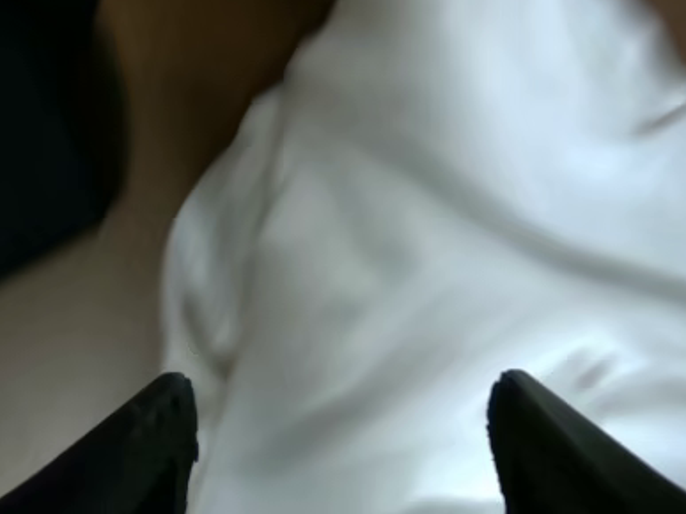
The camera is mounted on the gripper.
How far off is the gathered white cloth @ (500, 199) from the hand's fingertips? It's 199 millimeters.
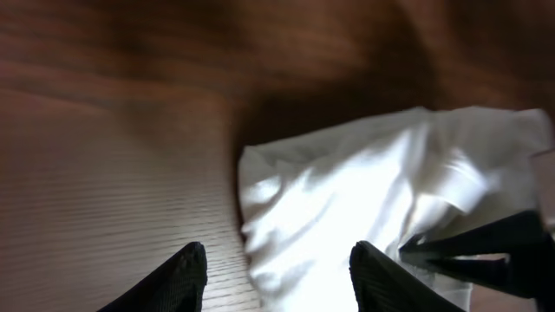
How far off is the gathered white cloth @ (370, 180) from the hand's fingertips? It's 121 millimeters.
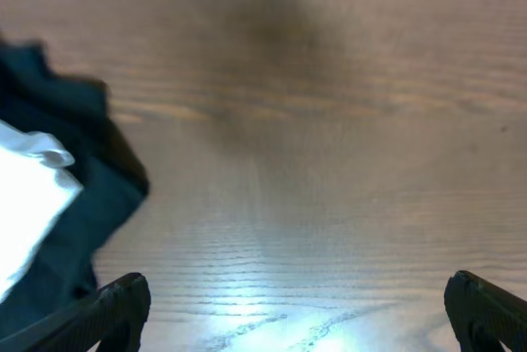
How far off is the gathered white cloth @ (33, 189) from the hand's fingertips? It's 191 millimeters.
